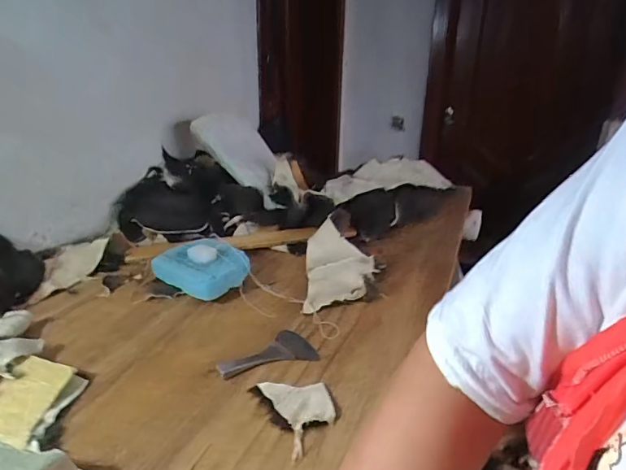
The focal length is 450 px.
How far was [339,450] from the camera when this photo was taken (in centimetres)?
48.5

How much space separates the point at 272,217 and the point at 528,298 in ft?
2.848

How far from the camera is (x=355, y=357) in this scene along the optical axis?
0.639 m

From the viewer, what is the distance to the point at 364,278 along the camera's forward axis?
780 millimetres

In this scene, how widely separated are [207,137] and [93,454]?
2.601 ft

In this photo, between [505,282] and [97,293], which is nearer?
[505,282]

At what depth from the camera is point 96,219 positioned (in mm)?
997

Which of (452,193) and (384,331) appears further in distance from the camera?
(452,193)

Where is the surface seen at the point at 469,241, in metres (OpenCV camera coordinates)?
(0.432, 0.019, 1.254)

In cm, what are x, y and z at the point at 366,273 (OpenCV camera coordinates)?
(9.5, 6.9, 80.8)

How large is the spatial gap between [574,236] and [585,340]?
0.054m

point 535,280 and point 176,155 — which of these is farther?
point 176,155

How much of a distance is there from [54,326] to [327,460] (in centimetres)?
50.1

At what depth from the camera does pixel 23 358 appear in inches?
23.45

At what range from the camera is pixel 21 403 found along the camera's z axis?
0.537 m

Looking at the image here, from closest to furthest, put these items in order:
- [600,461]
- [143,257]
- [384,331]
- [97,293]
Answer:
[600,461], [384,331], [97,293], [143,257]

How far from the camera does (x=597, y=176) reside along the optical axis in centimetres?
22.2

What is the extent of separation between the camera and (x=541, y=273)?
23.6cm

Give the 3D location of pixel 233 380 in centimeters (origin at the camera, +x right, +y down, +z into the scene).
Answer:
(-10.3, 19.0, 59.3)

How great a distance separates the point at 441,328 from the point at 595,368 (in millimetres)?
91

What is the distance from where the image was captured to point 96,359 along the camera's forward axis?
64.2 cm

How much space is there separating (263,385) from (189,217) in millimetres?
613

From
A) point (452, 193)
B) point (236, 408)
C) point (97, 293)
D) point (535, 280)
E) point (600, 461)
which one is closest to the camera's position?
point (600, 461)
